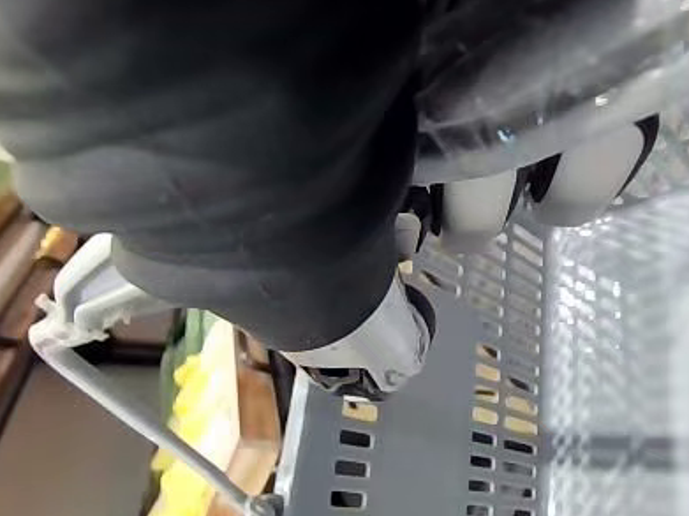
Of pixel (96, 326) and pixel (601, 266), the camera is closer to pixel (96, 326).
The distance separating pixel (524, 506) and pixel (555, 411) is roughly 0.059 m.
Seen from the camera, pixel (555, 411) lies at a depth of 0.309 m.
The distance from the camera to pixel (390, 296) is 0.102 m.
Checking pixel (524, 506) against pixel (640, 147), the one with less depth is pixel (640, 147).
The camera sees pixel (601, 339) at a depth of 0.307 m.
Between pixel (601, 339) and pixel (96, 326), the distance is 0.283 m.
